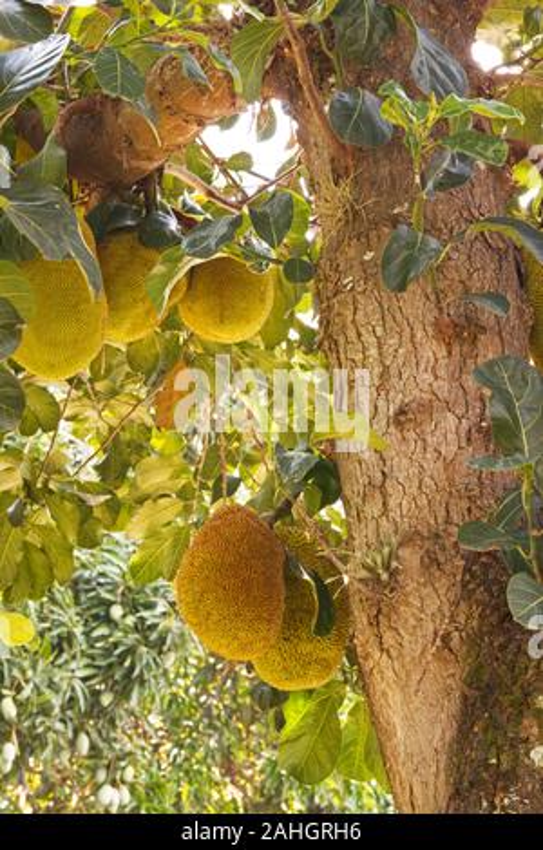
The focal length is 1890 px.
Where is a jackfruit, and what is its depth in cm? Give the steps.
Position in the image: (299, 624)
Edges: (297, 689), (314, 545)
Span in the image = sqrt((314 - 297)^2 + (689 - 545)^2) = 145 px
Real span ≈ 29.1 cm
Distance from the camera = focal length * real span / span in the image = 1890 * 29.1 / 145 = 379.3 cm
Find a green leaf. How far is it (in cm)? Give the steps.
Position in the image: (312, 733)
Edges: (301, 782), (330, 682)
Span in the image = sqrt((330 - 301)^2 + (782 - 682)^2) = 104 px
Real span ≈ 22.0 cm
Distance from the camera = focal length * real span / span in the image = 1890 * 22.0 / 104 = 399.8 cm
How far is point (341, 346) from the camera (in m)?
3.55
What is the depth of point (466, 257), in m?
3.48
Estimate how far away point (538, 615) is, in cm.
310.0
